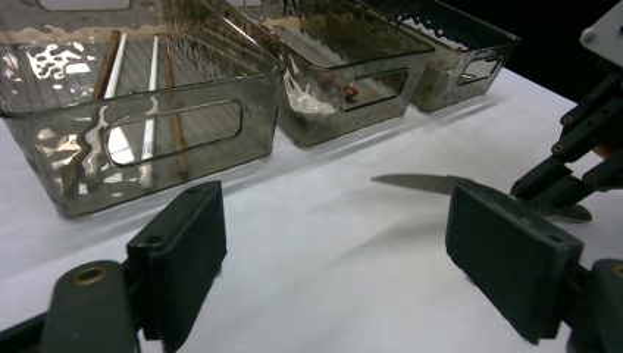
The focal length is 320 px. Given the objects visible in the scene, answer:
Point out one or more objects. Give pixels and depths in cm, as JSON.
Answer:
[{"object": "knife blade", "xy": [419, 181], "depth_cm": 28.0}]

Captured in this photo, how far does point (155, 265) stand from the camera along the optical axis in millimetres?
63

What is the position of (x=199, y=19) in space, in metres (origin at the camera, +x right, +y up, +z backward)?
(-0.110, 0.153, -0.310)

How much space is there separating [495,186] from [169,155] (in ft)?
0.919

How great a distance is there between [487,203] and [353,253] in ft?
0.458

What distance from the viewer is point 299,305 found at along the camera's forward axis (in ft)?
0.591

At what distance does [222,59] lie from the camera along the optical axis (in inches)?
11.53

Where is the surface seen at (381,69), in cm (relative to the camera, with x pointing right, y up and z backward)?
(6.0, 9.2, -27.3)

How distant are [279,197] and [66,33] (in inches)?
12.10

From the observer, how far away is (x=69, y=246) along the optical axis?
0.180 m

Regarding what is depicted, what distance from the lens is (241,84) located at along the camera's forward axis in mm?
202

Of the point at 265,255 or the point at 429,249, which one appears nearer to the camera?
the point at 265,255

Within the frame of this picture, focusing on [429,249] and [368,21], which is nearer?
[429,249]

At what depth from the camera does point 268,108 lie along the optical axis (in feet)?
0.752

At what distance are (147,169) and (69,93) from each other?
0.493ft

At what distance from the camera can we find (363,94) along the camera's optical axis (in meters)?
0.374

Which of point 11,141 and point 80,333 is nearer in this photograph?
point 80,333

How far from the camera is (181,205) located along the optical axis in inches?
3.20
